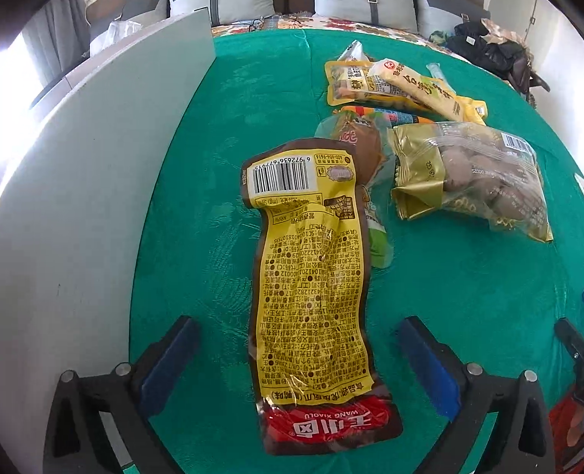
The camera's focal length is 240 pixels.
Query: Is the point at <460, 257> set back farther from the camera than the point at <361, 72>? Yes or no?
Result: No.
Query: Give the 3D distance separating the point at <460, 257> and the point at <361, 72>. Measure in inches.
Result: 7.7in.
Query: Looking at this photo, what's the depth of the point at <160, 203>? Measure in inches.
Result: 5.7in.
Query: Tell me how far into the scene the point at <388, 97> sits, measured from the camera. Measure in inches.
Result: 6.9in.
